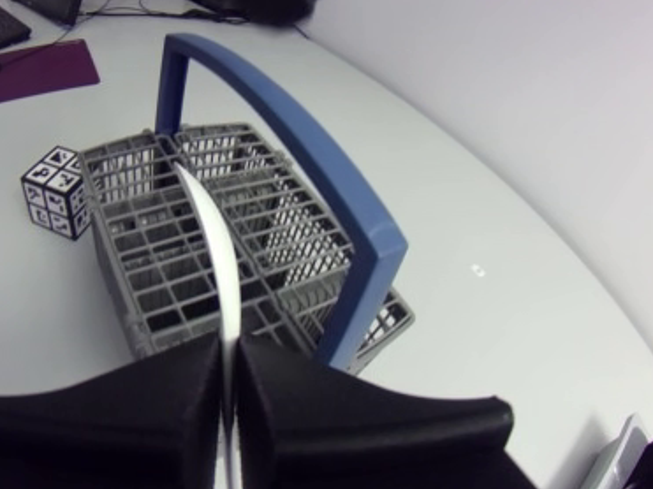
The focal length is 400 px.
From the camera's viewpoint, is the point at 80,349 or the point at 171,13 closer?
the point at 80,349

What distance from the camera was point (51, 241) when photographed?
320mm

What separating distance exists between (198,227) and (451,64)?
0.656m

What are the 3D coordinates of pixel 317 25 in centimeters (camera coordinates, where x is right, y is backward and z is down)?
(0.2, -90.3, -54.7)

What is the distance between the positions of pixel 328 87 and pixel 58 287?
611 millimetres

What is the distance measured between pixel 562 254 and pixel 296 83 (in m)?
0.562

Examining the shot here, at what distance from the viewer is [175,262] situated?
0.209 meters

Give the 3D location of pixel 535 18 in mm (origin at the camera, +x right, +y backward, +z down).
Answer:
(381, -534, -366)

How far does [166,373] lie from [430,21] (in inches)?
31.95

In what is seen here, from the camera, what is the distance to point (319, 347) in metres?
0.178

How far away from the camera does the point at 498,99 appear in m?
0.654

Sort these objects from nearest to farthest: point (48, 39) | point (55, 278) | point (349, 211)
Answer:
1. point (349, 211)
2. point (55, 278)
3. point (48, 39)

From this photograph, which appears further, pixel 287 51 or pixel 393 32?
pixel 287 51

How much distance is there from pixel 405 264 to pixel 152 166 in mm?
295

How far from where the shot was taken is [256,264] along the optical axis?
0.227m

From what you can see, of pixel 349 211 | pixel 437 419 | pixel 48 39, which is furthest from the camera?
pixel 48 39

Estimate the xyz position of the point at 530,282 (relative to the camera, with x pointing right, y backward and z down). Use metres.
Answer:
(0.290, -0.509, 0.053)

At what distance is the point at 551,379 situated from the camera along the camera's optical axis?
40.2 centimetres

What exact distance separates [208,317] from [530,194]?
0.661m

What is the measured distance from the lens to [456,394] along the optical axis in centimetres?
35.3

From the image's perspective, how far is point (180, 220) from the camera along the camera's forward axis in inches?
9.15

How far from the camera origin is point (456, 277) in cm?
46.6
